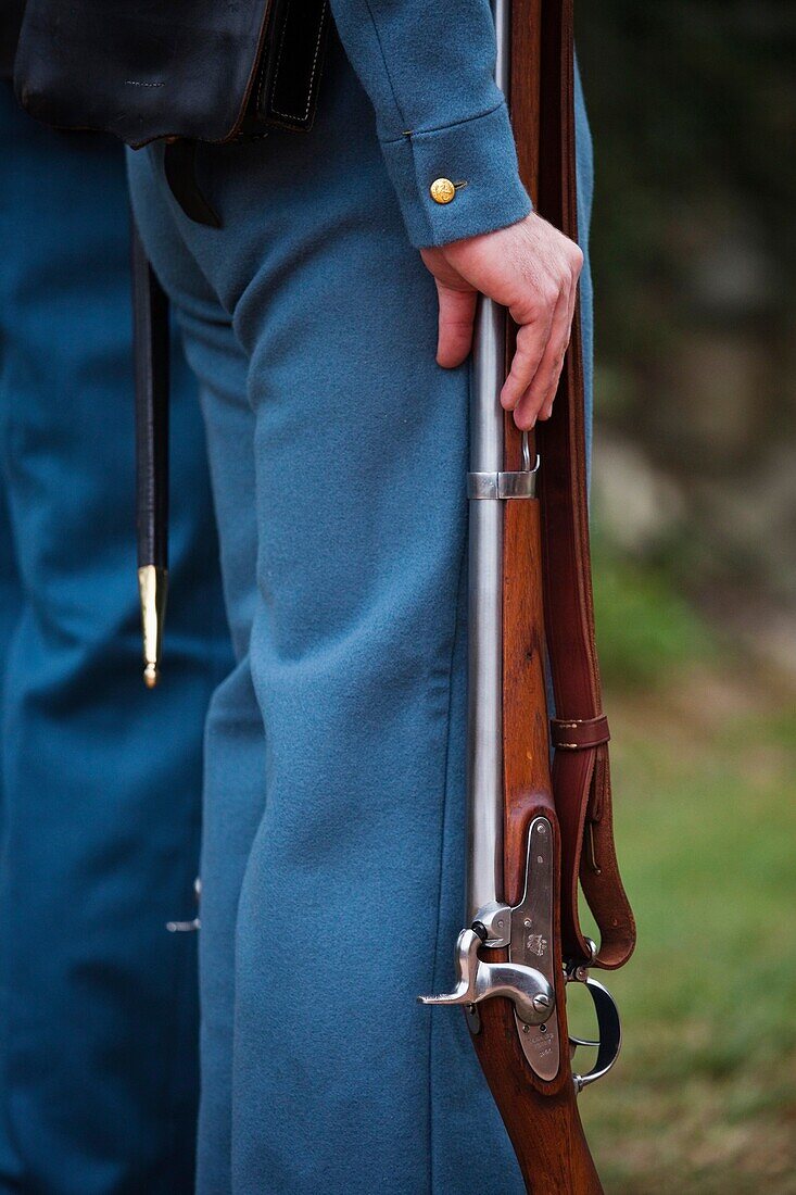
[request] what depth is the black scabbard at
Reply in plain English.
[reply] Around 1.29 m.
